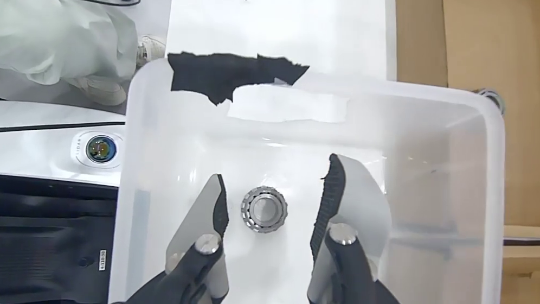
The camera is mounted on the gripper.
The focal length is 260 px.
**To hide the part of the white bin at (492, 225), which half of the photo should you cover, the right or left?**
right

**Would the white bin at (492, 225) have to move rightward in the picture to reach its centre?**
no

